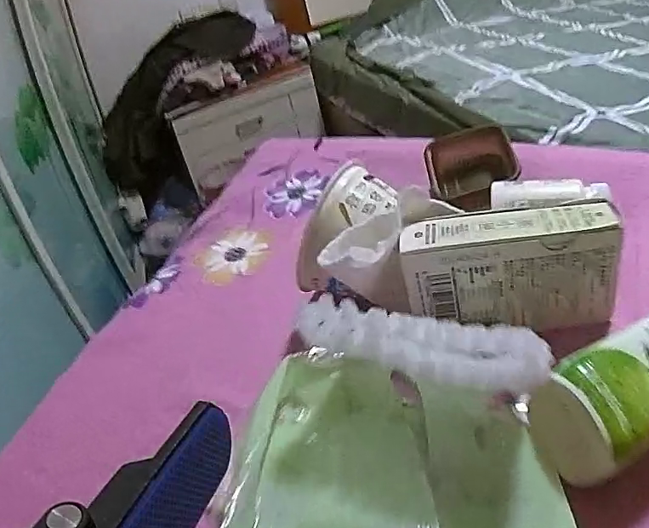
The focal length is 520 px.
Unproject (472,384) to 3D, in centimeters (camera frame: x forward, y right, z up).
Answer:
(14.8, 4.3, -3.6)

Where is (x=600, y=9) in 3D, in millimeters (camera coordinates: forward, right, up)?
(1699, 1053, 1037)

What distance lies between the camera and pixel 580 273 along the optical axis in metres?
0.26

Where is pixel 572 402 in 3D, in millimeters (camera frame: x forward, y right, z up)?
(179, 93, -54)

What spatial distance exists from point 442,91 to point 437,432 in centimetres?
117.1

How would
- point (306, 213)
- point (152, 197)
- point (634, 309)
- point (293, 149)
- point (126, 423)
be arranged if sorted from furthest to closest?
1. point (152, 197)
2. point (293, 149)
3. point (306, 213)
4. point (126, 423)
5. point (634, 309)

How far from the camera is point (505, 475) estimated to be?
180 mm

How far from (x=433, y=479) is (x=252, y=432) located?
0.07 metres

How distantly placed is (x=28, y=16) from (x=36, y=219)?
2.054 feet

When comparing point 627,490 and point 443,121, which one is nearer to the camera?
point 627,490

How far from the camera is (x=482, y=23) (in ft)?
5.62

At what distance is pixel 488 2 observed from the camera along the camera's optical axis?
1862 millimetres

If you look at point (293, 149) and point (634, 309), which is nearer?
point (634, 309)

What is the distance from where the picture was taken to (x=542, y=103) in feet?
3.20

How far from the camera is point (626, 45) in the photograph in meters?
1.25

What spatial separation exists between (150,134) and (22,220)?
44.53 inches

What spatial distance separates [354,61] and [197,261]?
1.47m

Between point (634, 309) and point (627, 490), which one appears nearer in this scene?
point (627, 490)

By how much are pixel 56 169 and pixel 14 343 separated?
2.725 ft

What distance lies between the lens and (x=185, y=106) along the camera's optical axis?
187.8cm

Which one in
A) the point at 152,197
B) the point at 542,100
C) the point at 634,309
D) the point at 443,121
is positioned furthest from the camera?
the point at 152,197

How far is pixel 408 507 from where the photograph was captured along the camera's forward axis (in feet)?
0.53

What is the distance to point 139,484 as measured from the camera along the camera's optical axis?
8.8 centimetres
